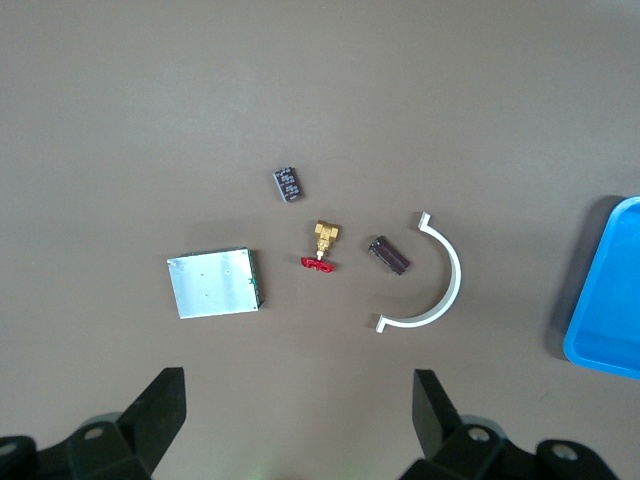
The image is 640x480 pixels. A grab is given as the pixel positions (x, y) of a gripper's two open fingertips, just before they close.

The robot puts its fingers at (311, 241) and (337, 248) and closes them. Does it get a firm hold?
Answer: Yes

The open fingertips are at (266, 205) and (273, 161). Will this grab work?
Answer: No

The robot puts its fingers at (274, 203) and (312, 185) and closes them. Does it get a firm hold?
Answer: Yes

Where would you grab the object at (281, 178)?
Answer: [[275, 190], [303, 178]]

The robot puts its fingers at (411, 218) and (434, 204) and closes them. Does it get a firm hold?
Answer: No

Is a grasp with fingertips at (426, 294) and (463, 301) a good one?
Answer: Yes

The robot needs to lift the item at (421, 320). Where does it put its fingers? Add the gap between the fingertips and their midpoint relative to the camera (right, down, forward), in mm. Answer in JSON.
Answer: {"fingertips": [[440, 286], [459, 293]], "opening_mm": 32, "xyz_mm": [197, 71, 602]}

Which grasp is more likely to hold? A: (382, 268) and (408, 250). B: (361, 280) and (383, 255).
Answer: A

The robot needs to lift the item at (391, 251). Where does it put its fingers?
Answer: [[378, 264], [399, 242]]

